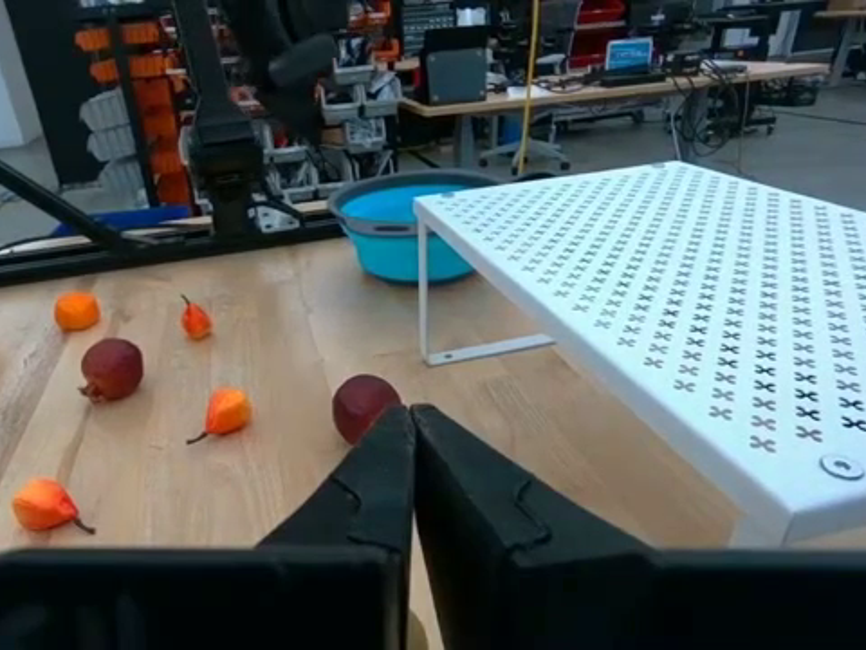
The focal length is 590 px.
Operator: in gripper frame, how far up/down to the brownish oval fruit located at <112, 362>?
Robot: down 13.1 cm
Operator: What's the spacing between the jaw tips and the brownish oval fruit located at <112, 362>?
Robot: 40.1 cm
